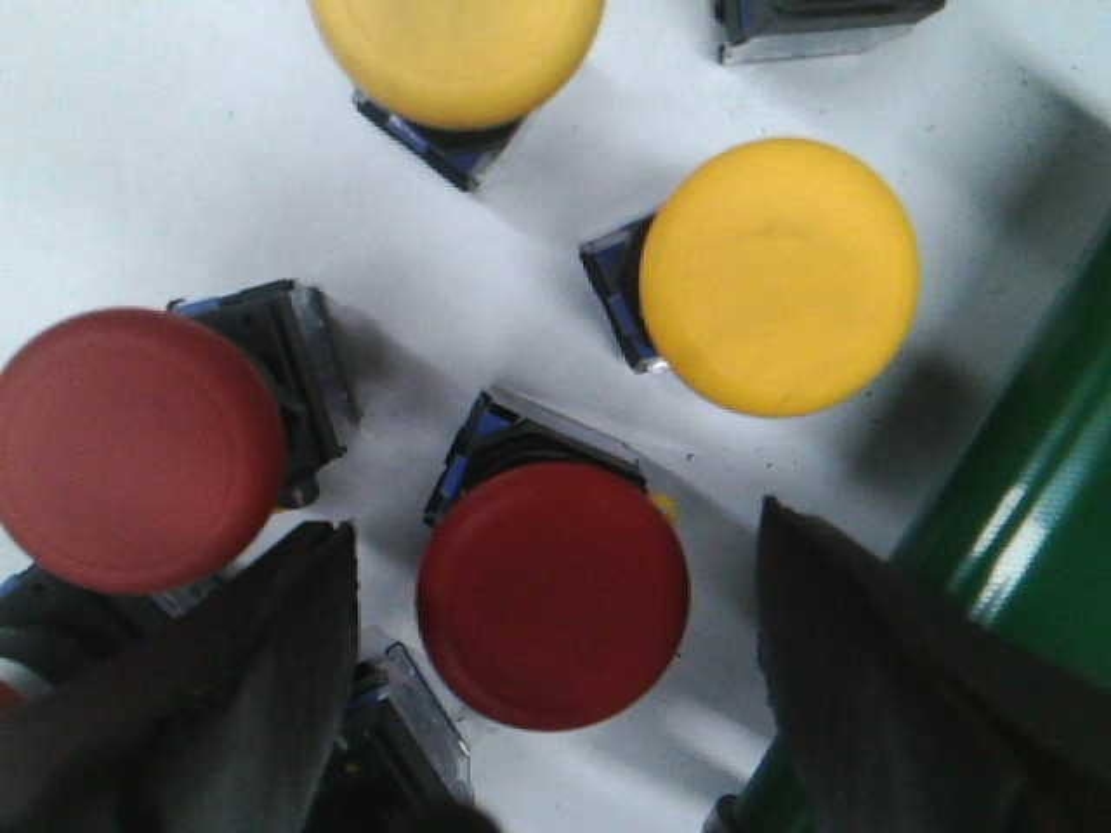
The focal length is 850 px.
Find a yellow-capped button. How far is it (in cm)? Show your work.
Position in the image: (782, 259)
Edges: (681, 377), (880, 179)
Span in pixels = sqrt((880 - 681)^2 + (377 - 179)^2) = 281 px
Actual span ≈ 3.8 cm
Depth = focal length * actual span / span in pixels = 850 * 3.8 / 281 = 11.5 cm
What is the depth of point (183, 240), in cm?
18.1
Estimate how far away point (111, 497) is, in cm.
11.1
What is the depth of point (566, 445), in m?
0.152
